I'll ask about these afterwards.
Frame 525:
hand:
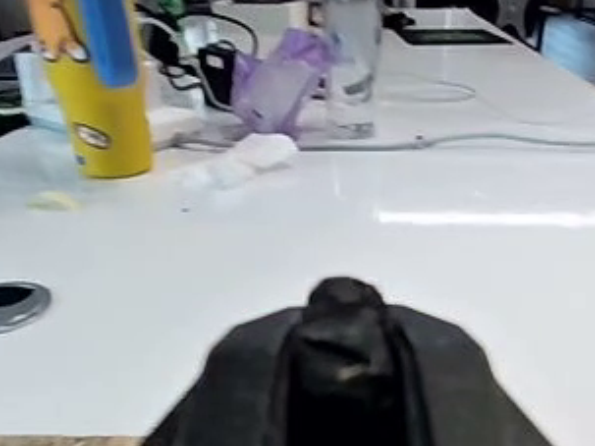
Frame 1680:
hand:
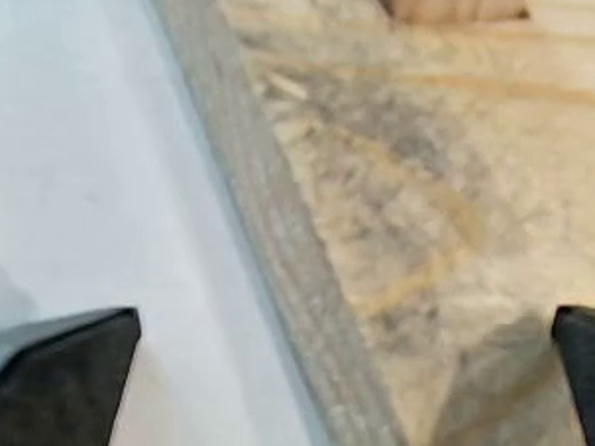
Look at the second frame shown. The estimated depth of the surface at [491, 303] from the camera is 9.9 cm.
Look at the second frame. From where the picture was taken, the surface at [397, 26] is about 13.7 cm away.
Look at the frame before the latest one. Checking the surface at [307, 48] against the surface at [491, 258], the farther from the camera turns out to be the surface at [307, 48].
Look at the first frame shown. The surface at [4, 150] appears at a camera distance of 60.7 cm.
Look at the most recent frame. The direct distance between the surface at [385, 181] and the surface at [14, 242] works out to 7.0 cm.
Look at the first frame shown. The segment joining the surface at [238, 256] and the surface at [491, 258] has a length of 16.4 cm.
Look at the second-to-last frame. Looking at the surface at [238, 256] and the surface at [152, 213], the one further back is the surface at [152, 213].
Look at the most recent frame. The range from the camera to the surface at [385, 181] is 11.0 cm.
